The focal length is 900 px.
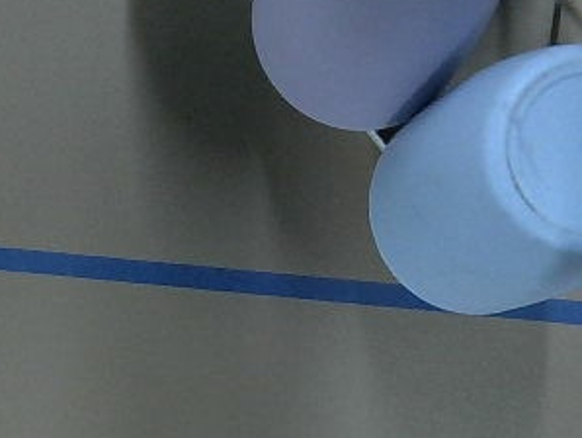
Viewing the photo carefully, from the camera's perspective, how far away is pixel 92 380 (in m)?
0.398

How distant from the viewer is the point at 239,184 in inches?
15.52

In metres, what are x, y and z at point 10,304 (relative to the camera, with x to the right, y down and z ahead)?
(-0.125, 0.038, 0.401)

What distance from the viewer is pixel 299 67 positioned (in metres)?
0.277

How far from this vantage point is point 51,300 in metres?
0.400

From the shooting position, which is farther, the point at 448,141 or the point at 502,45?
the point at 502,45

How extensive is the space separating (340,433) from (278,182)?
11.3cm

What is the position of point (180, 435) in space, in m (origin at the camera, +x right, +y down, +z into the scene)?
(-0.049, 0.096, 0.395)

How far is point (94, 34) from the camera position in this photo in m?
0.401

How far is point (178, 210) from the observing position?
39.6 cm

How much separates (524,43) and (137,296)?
20.0 cm

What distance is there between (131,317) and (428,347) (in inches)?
5.17

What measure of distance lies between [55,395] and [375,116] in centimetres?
20.4

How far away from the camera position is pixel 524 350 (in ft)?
1.270

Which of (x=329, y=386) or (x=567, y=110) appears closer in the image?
(x=567, y=110)

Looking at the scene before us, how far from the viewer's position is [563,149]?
0.233 meters

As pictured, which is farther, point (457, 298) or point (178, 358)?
point (178, 358)

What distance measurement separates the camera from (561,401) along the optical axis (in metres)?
0.386

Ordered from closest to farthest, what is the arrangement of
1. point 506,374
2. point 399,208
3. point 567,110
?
point 567,110
point 399,208
point 506,374

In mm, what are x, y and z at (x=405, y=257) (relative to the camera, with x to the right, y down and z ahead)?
(35, 12, 277)

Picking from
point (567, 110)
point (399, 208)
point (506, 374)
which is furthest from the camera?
point (506, 374)

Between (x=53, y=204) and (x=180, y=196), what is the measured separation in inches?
2.23

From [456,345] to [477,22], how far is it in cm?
17.1
